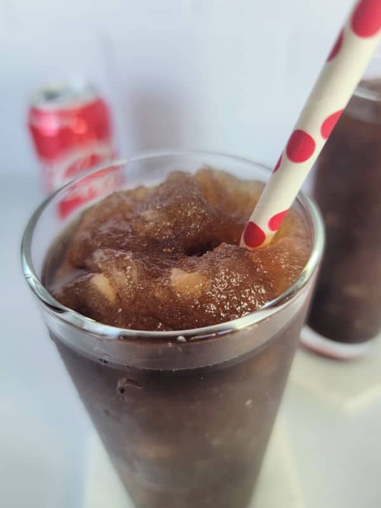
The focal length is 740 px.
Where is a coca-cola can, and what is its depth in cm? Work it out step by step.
Location: (72, 140)
Edge pixels: (61, 84), (85, 202)
Apparent size = sqrt((85 - 61)^2 + (202 - 84)^2) = 120 px
Actual size: about 9.8 cm
Depth = focal length * actual size / apparent size = 740 * 9.8 / 120 = 60.4 cm
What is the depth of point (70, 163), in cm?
61.2
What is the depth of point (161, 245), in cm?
37.9
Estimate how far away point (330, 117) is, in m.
0.329
